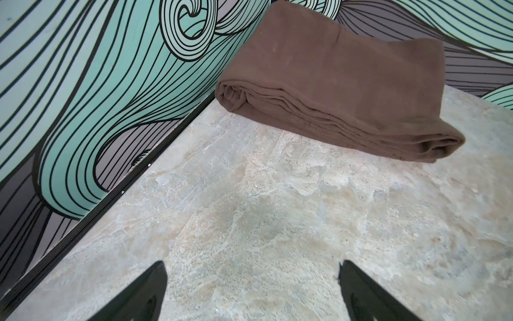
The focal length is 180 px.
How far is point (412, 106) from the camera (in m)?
0.274
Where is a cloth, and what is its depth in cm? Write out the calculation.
Position in the image: (351, 90)
Endpoints: (236, 53), (440, 106)
Apparent size = √((440 − 236)² + (106 − 53)²) = 211 px
Real size ≈ 32.2 cm
Depth = focal length × real size / apparent size = 180 × 32.2 / 211 = 27.5 cm
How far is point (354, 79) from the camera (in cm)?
29.9
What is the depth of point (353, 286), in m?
0.081
